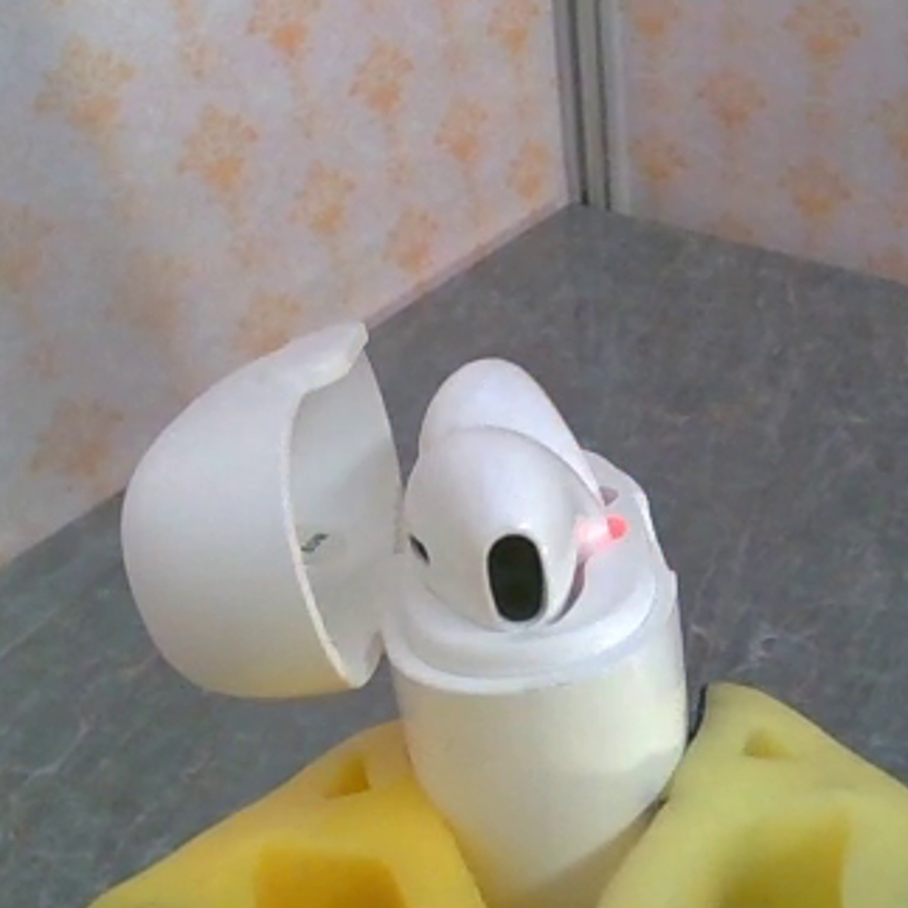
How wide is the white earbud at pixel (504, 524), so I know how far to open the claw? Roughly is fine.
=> about 13 mm
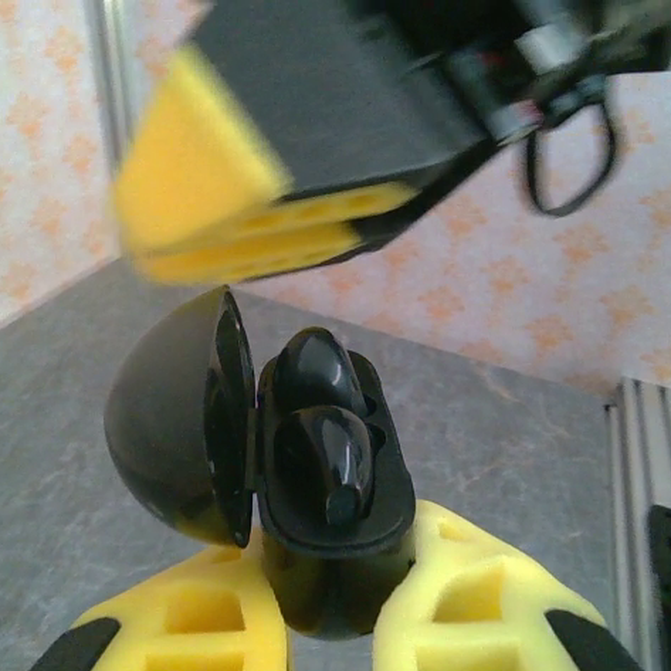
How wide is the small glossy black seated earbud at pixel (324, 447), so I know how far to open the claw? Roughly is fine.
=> about 13 mm
